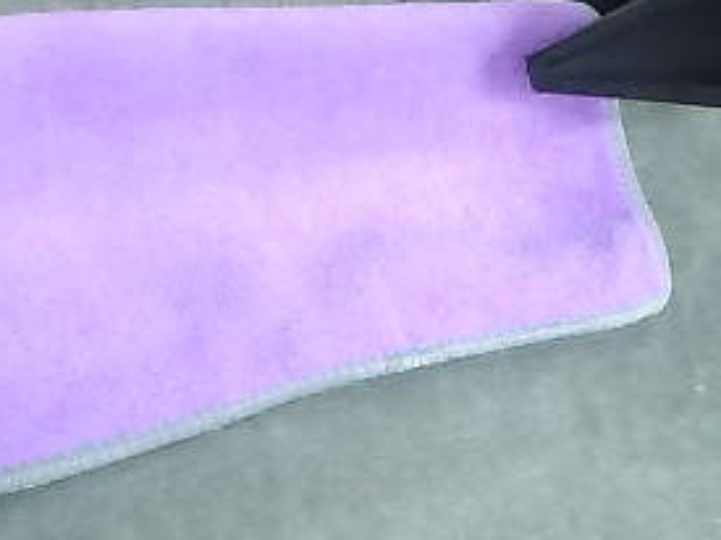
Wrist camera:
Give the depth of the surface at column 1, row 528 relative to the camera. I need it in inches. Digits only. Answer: 11
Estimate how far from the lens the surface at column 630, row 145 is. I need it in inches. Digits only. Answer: 18
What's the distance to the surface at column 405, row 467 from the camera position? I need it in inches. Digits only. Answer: 13
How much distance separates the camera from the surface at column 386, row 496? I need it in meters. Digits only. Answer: 0.34
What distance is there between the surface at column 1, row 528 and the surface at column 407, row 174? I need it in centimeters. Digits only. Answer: 17
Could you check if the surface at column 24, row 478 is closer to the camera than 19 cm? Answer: no
